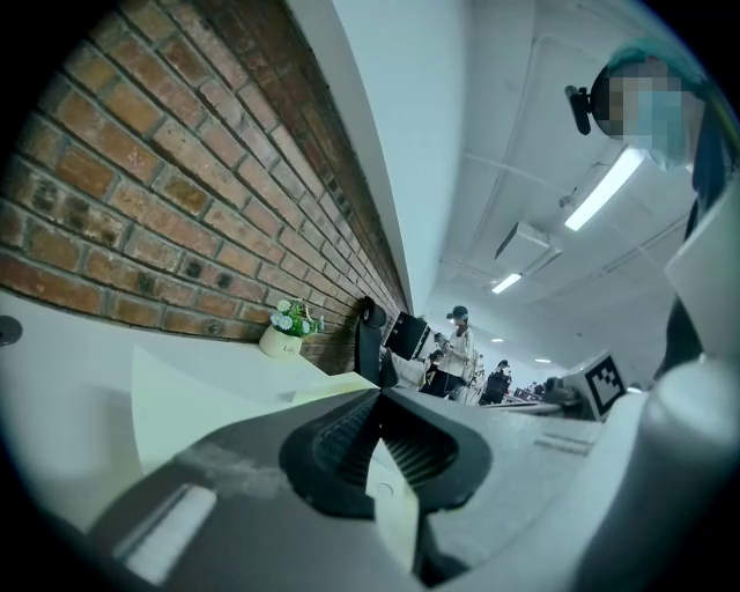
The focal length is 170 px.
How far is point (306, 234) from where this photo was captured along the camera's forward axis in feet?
1.680

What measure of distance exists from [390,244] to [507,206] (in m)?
2.185

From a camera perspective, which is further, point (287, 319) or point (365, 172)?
point (365, 172)

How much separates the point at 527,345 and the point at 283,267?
18.973 ft

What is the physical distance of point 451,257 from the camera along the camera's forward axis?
12.358ft

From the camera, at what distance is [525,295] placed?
11.568 feet

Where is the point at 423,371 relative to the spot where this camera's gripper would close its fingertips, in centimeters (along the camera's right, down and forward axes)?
(52.4, 71.5, 163.9)

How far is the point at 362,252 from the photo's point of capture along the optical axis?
87.3 centimetres

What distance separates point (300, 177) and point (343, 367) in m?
1.196

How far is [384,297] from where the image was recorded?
4.983 feet

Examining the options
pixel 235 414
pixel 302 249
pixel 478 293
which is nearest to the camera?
pixel 235 414

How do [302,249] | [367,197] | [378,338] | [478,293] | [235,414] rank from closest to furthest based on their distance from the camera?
[235,414]
[302,249]
[367,197]
[378,338]
[478,293]

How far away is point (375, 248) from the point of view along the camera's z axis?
97.6 centimetres

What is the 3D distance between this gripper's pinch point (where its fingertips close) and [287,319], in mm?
406

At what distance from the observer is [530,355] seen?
3.815 m

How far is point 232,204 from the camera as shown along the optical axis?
0.283 meters

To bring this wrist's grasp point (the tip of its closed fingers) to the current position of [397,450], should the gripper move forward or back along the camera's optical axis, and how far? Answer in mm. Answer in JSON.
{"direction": "back", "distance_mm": 27}

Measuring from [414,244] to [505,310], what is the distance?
439.9 cm

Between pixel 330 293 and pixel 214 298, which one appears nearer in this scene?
pixel 214 298

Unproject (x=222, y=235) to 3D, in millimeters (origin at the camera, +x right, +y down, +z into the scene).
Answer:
(-323, -138, 292)

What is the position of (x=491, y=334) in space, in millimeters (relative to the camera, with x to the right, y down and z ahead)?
(3213, 951, 4189)

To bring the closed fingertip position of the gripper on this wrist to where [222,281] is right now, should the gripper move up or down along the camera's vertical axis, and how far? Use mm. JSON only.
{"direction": "up", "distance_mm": 96}

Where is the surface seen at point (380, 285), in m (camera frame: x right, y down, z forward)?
(0.054, -0.112, 1.307)

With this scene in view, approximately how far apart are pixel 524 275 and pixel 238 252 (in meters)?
3.911

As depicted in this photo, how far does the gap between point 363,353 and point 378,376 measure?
39.9 cm

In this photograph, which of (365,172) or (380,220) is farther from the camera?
(380,220)

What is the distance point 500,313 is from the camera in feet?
13.382
